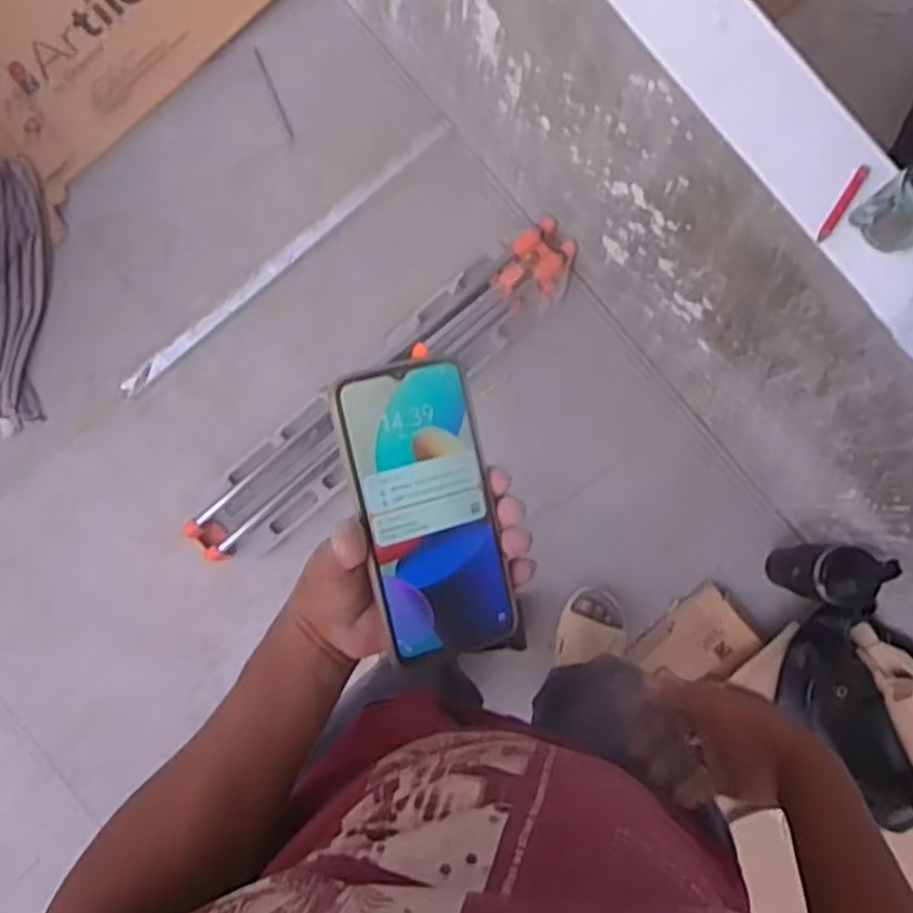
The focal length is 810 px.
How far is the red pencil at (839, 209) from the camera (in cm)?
82.9
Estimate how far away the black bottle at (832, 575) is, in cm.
123.2
